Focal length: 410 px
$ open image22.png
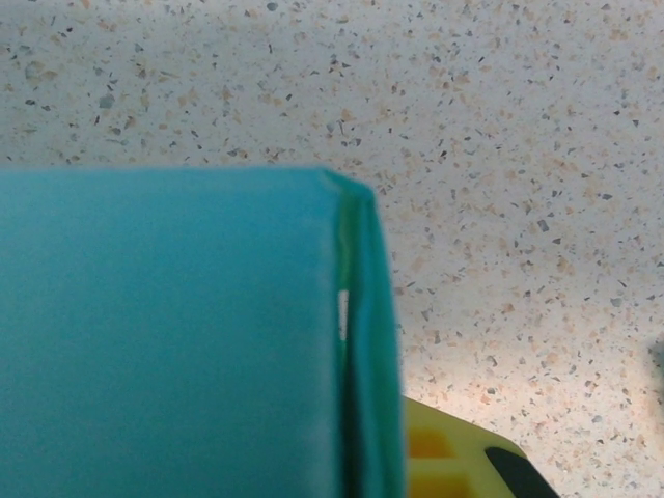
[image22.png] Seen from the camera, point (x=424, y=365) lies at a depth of 0.139 m.
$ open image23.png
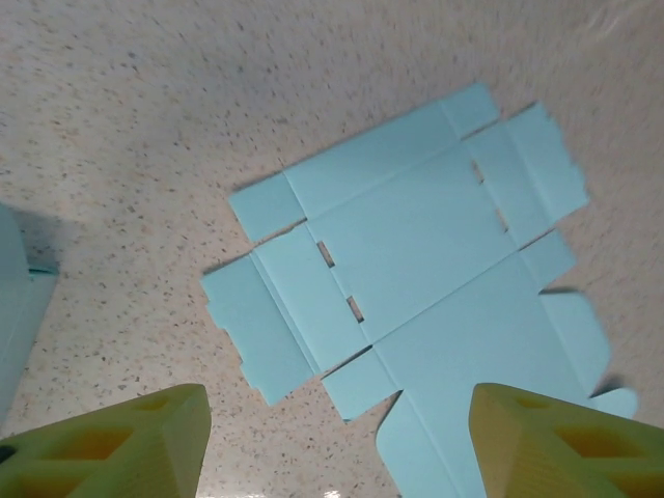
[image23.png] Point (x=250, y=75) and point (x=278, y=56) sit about 0.026 m from each other.
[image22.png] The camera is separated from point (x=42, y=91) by 0.126 m.
